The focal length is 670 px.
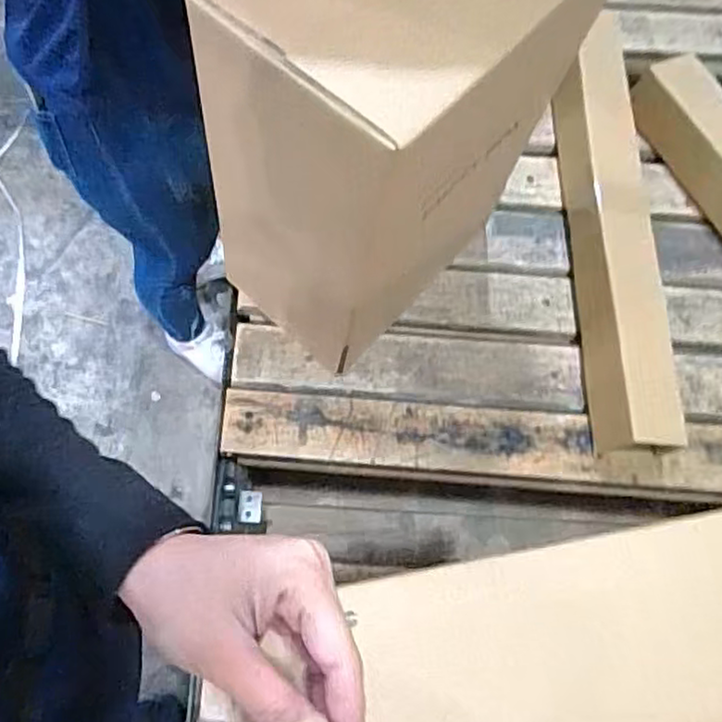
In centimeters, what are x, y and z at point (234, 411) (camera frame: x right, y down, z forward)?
(-16.6, 6.4, 85.5)

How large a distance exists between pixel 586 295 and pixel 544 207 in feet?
0.489

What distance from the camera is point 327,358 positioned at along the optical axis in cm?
89.9

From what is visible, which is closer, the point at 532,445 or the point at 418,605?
the point at 418,605

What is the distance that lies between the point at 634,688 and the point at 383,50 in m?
0.427

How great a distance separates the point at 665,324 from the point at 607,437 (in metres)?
0.200

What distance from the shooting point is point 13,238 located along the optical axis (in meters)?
1.580

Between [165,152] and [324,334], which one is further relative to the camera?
[324,334]

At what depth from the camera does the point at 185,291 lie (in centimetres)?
112.3

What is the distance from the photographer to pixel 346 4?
503 millimetres

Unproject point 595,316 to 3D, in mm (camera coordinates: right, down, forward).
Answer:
(311, -63, 967)

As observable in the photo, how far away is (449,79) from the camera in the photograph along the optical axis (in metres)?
0.488

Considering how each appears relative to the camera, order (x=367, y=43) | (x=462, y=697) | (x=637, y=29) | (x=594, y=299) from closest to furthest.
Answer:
(x=462, y=697) → (x=367, y=43) → (x=594, y=299) → (x=637, y=29)

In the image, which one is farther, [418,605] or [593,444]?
[593,444]

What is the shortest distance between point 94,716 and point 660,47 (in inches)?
49.15

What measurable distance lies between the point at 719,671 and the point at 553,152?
842mm

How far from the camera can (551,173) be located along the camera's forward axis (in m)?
1.047

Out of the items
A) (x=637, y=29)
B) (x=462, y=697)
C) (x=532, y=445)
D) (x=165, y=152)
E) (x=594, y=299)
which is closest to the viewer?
(x=462, y=697)

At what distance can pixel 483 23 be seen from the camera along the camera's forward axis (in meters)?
0.511

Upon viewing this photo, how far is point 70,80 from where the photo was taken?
63.6cm

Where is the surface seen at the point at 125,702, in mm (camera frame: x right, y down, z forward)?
(-164, 236, 451)

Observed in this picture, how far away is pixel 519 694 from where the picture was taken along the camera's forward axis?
0.348m

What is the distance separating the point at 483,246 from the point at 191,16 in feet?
1.906
